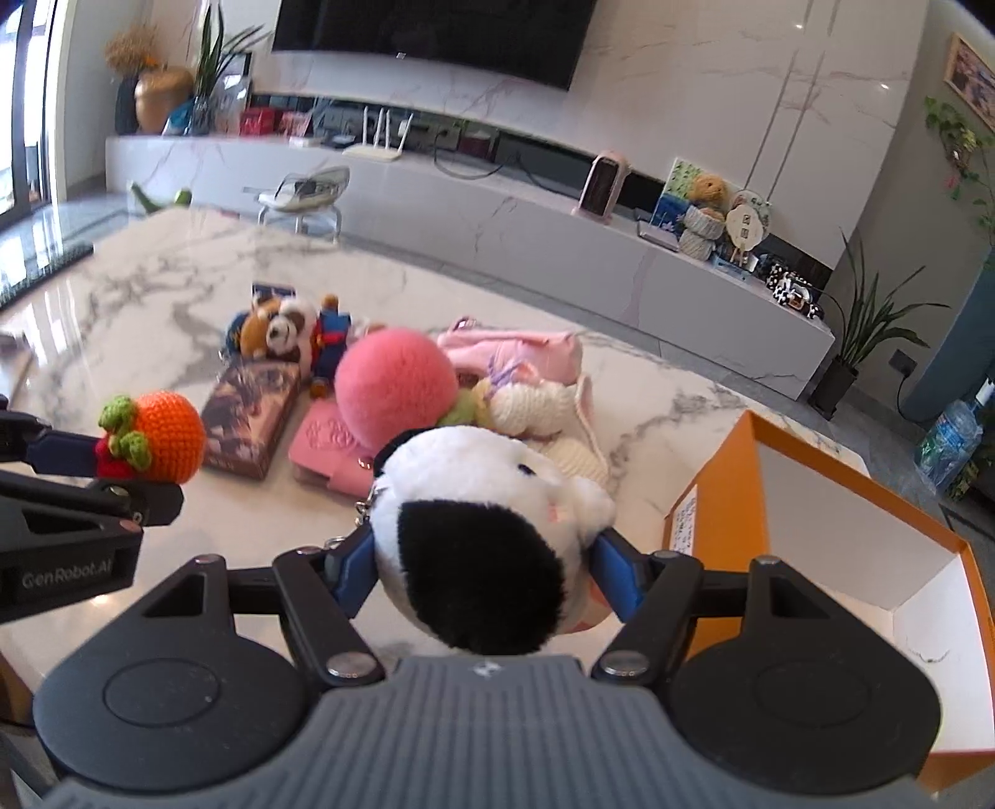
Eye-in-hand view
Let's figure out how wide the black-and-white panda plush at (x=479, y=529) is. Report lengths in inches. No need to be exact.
I'd estimate 2 inches.

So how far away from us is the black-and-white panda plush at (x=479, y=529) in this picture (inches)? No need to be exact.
Close to 4 inches.

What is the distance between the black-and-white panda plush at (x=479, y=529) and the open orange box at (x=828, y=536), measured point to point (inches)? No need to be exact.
I get 13 inches.

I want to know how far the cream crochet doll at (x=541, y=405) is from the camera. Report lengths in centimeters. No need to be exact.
29 centimeters or so.

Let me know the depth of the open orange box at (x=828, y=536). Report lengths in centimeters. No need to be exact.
I'd say 29 centimeters.

